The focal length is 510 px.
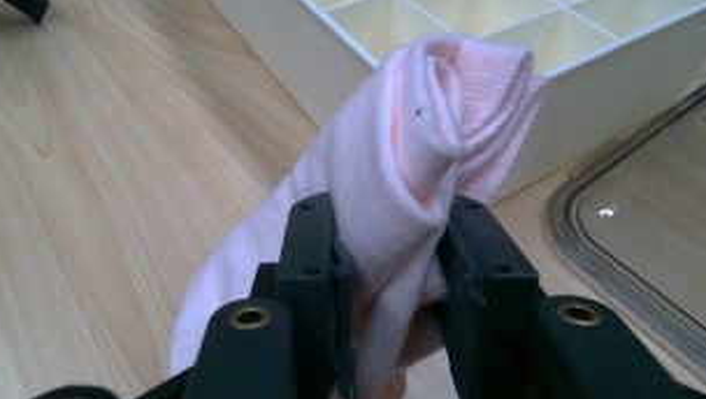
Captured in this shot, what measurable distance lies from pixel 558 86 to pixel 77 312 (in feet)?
0.652

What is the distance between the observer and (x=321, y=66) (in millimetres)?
213

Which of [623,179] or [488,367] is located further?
[623,179]

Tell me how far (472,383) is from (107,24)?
0.338 metres

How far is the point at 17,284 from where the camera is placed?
203 mm

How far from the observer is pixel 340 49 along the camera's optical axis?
186 millimetres

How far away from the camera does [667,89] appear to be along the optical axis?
24.5 centimetres

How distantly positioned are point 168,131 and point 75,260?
83 millimetres

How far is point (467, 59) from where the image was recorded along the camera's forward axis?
0.303 feet

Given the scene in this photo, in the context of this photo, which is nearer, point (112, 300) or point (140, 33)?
point (112, 300)

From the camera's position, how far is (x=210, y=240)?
0.218 metres

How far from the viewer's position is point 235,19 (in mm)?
301

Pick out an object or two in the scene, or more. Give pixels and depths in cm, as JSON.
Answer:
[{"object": "folded pale pink sock", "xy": [433, 131], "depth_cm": 7.9}, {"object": "white box", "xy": [595, 70], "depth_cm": 18.2}]

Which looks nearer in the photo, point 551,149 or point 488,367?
point 488,367

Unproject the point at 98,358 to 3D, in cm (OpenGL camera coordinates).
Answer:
(-9.4, -5.9, -18.4)

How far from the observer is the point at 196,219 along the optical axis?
0.225m

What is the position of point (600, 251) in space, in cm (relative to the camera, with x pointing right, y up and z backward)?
(10.5, -2.2, -21.6)

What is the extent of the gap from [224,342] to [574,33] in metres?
0.245
